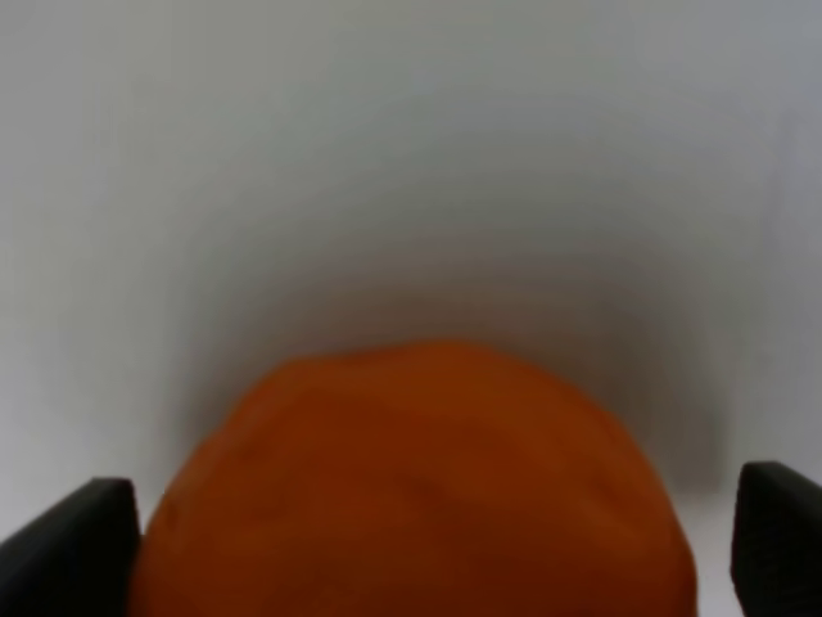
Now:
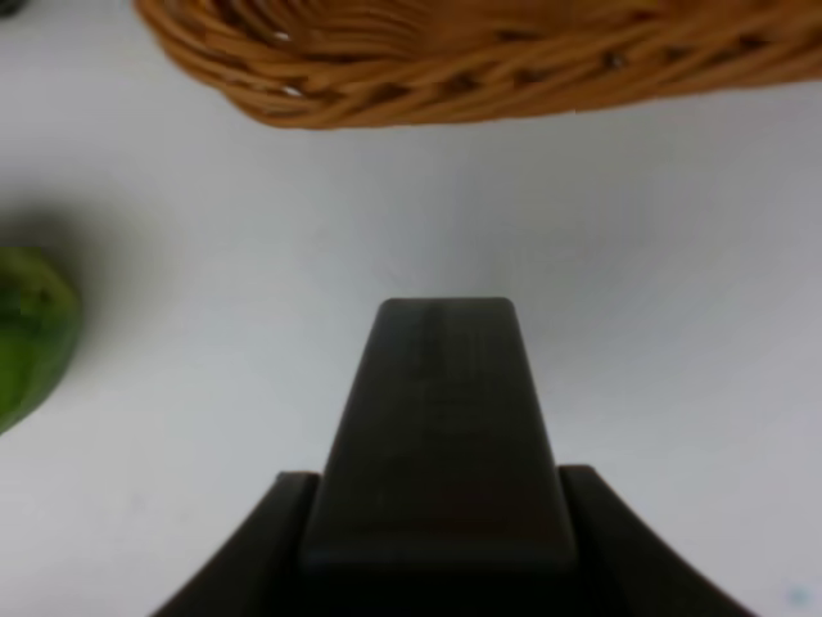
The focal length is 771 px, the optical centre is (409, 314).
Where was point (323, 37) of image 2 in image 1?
out of view
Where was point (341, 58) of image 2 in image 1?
out of view
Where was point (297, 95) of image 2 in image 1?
out of view
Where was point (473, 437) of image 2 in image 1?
moved
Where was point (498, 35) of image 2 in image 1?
out of view
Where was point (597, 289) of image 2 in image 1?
out of view
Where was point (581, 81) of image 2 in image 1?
out of view
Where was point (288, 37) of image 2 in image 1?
out of view
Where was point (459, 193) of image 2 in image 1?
out of view
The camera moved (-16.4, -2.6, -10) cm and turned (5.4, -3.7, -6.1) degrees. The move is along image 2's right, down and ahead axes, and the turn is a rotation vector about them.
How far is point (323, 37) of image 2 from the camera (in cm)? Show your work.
In image 1: out of view, so can't triangulate
Depth by eye ≈ 15.6 cm
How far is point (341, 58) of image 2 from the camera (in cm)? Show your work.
In image 1: out of view, so can't triangulate
Depth by eye ≈ 15.2 cm
